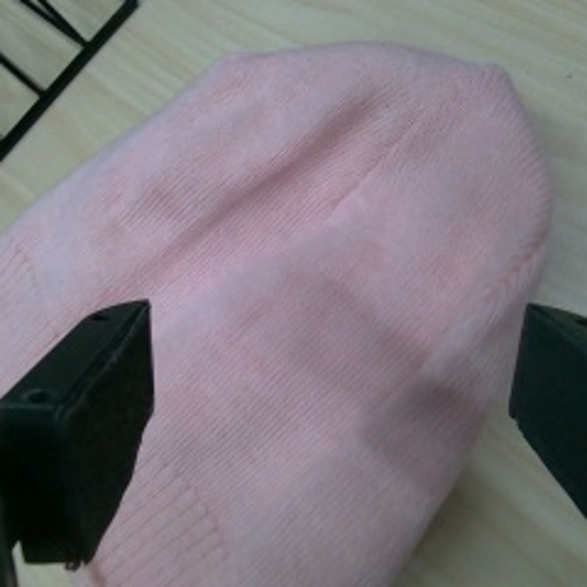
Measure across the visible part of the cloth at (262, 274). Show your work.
Physical size ≈ 15.7 cm
Endpoints: (166, 106), (415, 544)
Size in the image = sqrt((415 - 166)^2 + (544 - 106)^2) = 504 px
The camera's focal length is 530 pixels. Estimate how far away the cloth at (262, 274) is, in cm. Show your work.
Depth = focal length * physical size / size in the image = 530 * 15.7 / 504 = 16.5 cm
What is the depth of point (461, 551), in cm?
15.8
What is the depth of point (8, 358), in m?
0.189
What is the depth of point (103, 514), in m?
0.075
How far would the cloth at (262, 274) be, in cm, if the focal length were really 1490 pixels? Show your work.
Depth = focal length * physical size / size in the image = 1490 * 15.7 / 504 = 46.4 cm
